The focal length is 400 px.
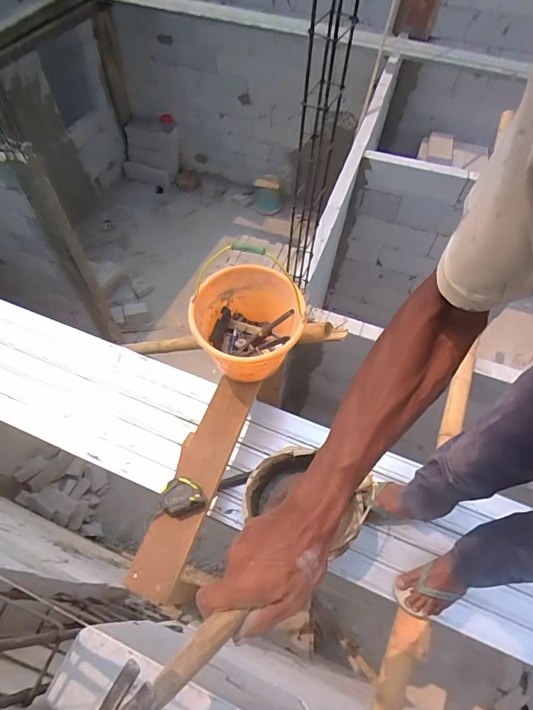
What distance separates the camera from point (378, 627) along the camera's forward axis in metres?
2.356

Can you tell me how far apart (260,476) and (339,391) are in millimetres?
1116

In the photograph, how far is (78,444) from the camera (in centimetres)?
123.1

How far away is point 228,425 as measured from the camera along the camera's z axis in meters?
1.068

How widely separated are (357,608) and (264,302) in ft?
7.069

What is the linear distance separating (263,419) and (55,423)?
0.667 metres

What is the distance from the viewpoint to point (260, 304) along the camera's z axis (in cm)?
115.5

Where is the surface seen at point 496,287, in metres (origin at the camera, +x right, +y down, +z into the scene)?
(0.181, -0.053, 0.317)

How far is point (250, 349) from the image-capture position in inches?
42.74

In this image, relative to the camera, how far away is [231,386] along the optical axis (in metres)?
1.115

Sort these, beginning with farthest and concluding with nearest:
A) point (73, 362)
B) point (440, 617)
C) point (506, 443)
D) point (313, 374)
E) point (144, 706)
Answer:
point (313, 374) > point (73, 362) > point (440, 617) > point (506, 443) > point (144, 706)

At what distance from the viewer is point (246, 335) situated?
3.726ft

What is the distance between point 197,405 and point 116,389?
282 millimetres

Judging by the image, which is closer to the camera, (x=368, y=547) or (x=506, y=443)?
(x=506, y=443)

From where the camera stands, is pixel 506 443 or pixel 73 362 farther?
pixel 73 362

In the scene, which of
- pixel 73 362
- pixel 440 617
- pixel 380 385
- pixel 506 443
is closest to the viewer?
pixel 380 385

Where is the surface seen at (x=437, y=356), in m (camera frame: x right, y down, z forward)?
(0.163, 0.001, 0.384)

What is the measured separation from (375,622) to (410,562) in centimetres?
164.1

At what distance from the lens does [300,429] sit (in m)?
1.301

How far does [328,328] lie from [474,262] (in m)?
0.909

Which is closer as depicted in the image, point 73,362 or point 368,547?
point 368,547

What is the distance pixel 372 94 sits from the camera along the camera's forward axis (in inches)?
86.46

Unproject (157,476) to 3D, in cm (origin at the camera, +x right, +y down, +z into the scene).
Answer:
(-33.2, 37.1, 121.1)
